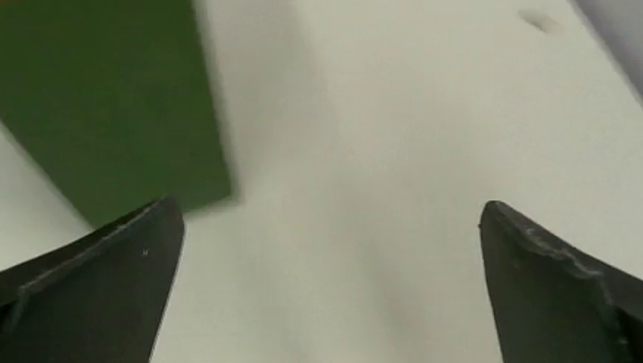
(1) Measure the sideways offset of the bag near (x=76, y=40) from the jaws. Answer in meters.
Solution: 0.126 meters to the left
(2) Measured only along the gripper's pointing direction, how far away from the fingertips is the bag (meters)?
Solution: 0.128 meters
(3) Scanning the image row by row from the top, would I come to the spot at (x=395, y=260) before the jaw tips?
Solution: no
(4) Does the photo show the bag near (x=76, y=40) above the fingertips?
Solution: yes
